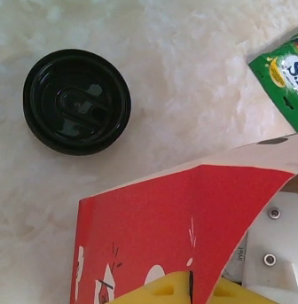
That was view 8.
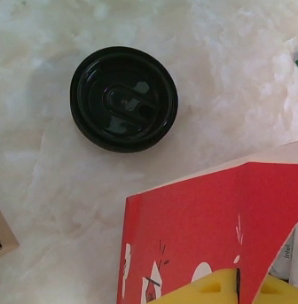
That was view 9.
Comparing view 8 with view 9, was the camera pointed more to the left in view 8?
no
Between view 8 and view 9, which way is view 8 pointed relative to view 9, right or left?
right
